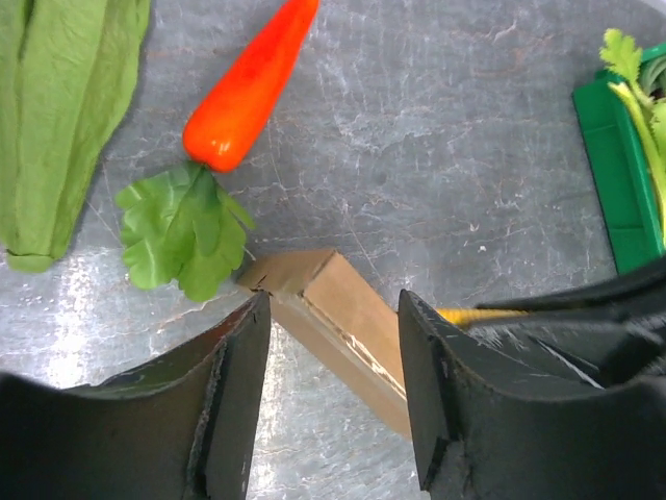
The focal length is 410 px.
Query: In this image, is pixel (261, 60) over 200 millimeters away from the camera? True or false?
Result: true
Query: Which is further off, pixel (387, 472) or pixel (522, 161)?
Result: Pixel (522, 161) is further away.
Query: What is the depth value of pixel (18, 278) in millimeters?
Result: 261 millimeters or so.
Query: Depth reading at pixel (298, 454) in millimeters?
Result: 343 millimeters, roughly.
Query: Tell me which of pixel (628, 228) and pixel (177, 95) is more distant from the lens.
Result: pixel (628, 228)
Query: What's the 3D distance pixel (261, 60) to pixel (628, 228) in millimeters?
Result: About 448 millimeters.
